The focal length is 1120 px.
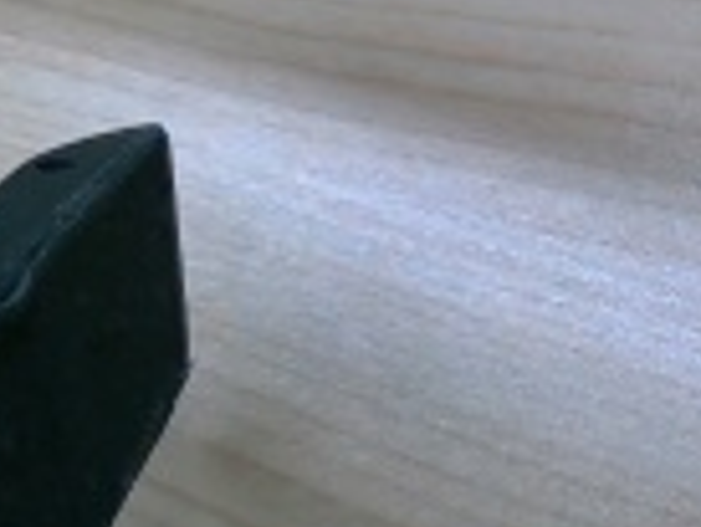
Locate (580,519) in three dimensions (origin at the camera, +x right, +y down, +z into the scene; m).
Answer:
(0.021, 0.023, 0.103)

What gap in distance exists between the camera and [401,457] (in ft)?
0.356

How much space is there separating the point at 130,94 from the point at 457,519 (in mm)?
62

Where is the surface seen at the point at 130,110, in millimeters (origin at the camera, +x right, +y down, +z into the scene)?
(-25, -18, 131)

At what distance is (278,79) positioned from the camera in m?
0.130

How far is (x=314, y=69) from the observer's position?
12.9cm

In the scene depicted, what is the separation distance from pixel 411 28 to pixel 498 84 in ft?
0.043

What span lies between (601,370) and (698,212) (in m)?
0.020

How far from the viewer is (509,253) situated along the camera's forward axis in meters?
0.116

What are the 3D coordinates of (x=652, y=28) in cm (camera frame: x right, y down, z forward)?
(3.5, -2.7, 12.4)

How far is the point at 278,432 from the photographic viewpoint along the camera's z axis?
112 mm

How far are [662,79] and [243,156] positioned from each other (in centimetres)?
4.8

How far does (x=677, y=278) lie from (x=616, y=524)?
0.025 meters

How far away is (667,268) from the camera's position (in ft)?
0.366

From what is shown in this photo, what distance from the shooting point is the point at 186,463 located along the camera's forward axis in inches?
4.42

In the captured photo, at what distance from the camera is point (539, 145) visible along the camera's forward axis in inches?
4.73

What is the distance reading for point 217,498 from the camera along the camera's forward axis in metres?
0.110
